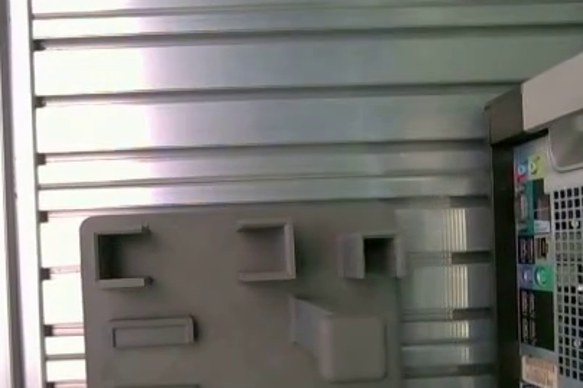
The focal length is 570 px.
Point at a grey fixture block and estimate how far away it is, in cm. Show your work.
Pixel: (140, 333)
Edges: (110, 335), (194, 330)
Apparent span = √((194 - 110)² + (335 - 330)²) = 84 px
True span ≈ 5.6 cm
Depth = focal length × true span / apparent span = 570 × 5.6 / 84 = 38.0 cm
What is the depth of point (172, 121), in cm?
39.6
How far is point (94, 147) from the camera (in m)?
0.396
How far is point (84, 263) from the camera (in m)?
0.390
